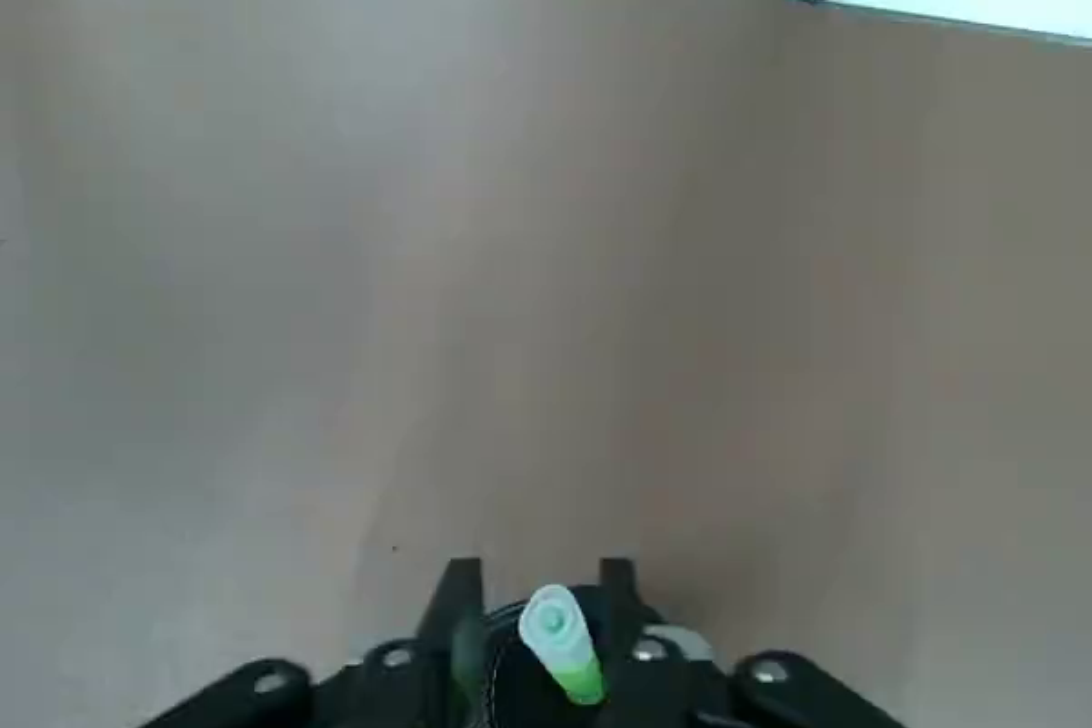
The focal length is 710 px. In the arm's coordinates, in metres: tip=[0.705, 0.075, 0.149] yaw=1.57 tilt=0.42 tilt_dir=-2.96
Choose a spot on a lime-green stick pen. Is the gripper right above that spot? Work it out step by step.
Lime-green stick pen: pixel (562, 641)
Going straight down, the gripper lands at: (545, 592)
Gap right in the picture ≈ 0.004 m
Gap up in the picture ≈ -0.010 m
Picture right, in the arm's axes = (cos(yaw), sin(yaw)) = (cos(1.57), sin(1.57)) = (0.001, 1.000)
Picture up, in the arm's axes = (-sin(yaw), cos(yaw)) = (-1.000, 0.001)
Move = gap right × picture right + gap up × picture up = 0.004 × (0.001, 1.000) + (-0.010) × (-1.000, 0.001) = (0.010, 0.004) m
Goal = tip + move = (0.705, 0.075) + (0.010, 0.004) = (0.715, 0.079) m
Distance to move = √(0.010² + 0.004²) = 0.011 m
Lined up (within 0.02 m)? 0.011 < 0.02, so yes
